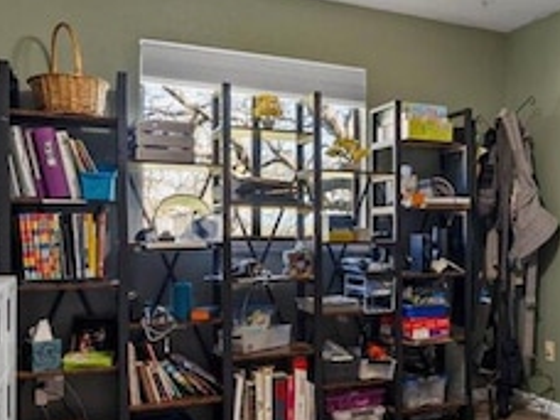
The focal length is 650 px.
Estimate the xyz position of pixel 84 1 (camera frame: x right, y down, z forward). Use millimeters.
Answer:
(-923, -1053, 3658)

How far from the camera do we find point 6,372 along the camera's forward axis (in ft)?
8.72

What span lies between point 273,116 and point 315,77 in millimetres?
434

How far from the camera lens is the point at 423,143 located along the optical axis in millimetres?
3755

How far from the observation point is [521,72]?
13.8 ft

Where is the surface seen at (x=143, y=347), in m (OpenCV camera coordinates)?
(-0.63, 0.69, 3.50)

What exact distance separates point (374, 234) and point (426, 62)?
1245 mm

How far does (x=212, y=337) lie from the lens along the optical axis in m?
3.69

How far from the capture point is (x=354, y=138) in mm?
3929

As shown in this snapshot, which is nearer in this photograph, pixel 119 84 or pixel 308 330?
pixel 119 84

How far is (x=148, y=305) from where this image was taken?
363 centimetres

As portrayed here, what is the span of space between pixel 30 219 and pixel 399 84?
2.20 m

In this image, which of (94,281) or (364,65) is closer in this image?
(94,281)

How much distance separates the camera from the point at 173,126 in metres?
3.43

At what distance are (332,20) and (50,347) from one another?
92.3 inches

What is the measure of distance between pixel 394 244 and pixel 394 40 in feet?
4.48

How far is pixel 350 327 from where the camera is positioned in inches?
155

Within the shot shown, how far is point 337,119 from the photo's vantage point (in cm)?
394

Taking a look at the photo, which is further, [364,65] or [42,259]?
[364,65]

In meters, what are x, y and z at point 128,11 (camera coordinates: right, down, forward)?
(-0.73, -1.03, 3.71)

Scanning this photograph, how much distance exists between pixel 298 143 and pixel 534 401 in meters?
2.18
